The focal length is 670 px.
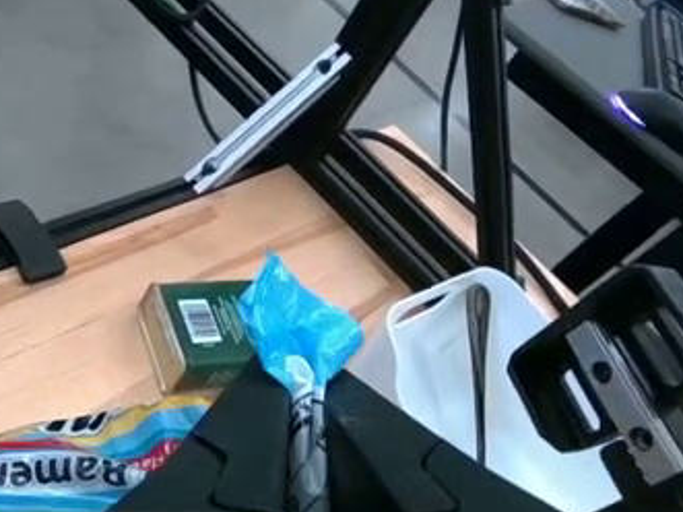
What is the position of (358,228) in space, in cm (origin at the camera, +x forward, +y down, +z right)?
(57.3, -2.3, 1.2)

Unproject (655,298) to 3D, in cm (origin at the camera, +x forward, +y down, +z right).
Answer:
(20.6, 1.2, 8.8)

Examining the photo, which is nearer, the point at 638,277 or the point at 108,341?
the point at 638,277

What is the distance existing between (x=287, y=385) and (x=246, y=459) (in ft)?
0.076

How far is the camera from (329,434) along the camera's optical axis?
8.3 cm

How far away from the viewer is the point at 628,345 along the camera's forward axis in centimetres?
21.1

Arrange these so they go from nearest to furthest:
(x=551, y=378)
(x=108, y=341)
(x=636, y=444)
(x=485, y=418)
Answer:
1. (x=636, y=444)
2. (x=551, y=378)
3. (x=108, y=341)
4. (x=485, y=418)

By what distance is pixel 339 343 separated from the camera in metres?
0.094

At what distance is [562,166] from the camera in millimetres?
2825

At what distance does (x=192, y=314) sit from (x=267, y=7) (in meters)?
2.530

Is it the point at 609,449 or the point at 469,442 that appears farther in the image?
the point at 469,442

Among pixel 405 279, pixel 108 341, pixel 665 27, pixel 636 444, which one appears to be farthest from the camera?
pixel 665 27

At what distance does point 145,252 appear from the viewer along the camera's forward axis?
0.429 m

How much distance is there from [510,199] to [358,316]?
0.134 metres

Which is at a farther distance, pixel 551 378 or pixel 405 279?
pixel 405 279

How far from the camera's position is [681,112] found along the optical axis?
0.928m

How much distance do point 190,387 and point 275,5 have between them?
2.593 meters

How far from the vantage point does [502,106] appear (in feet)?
1.525

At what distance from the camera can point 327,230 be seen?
55.2cm

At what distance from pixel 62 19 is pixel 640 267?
2.177 m

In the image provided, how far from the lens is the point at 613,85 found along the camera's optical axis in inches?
39.24

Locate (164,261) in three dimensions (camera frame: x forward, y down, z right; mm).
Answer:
(434, 3, -118)

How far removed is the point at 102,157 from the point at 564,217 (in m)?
1.655
